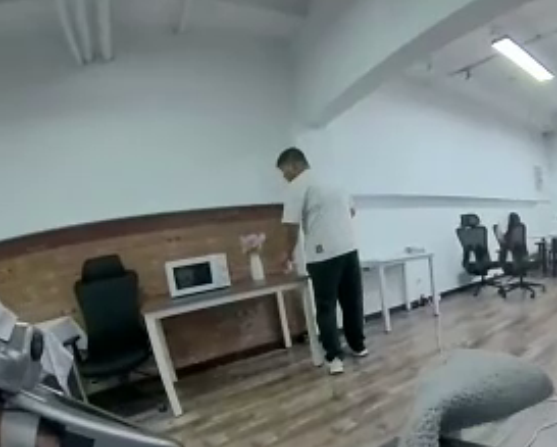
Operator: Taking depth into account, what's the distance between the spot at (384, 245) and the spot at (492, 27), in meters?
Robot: around 2.86 m
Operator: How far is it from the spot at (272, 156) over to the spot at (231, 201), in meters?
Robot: around 0.57 m
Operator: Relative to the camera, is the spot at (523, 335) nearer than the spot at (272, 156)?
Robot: yes
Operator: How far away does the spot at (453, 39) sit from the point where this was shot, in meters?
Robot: around 1.54 m
